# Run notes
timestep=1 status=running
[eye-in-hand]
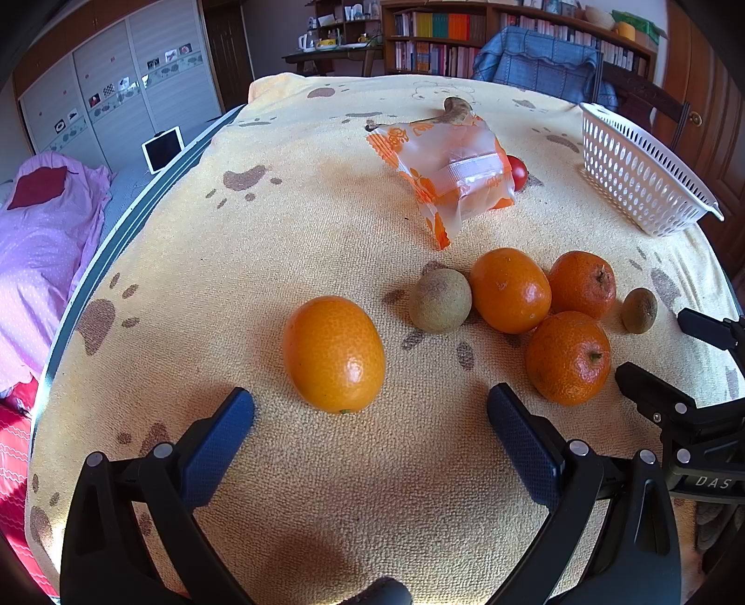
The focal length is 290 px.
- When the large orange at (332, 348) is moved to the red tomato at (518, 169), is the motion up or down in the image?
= up
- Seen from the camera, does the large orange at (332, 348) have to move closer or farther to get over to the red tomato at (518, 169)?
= farther
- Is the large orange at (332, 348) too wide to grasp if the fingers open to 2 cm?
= yes
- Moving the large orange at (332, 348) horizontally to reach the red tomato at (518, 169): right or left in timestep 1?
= right
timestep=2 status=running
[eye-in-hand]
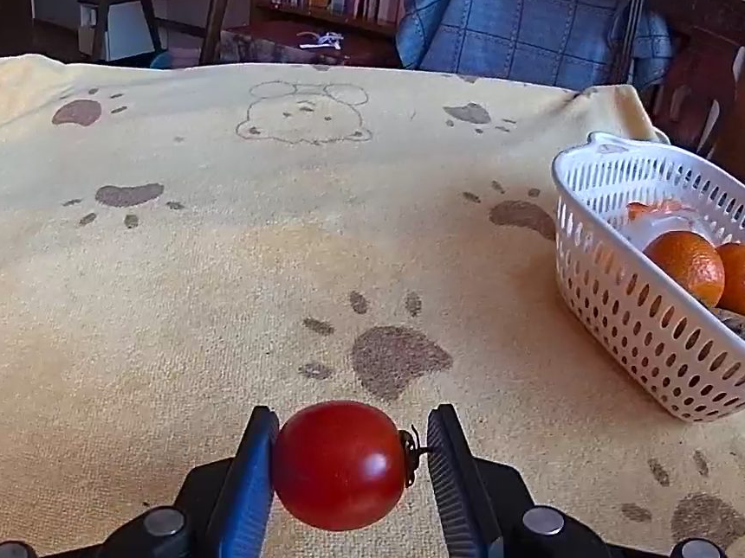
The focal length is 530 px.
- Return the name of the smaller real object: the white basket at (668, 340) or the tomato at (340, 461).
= tomato
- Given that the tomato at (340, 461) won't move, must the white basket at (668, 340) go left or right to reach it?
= left
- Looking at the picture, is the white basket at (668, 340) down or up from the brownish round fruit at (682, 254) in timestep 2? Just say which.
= down
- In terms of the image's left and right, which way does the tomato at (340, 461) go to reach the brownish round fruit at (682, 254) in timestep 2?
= right
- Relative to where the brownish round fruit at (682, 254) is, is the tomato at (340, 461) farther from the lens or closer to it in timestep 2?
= closer
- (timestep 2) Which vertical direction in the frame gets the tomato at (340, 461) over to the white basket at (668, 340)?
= up
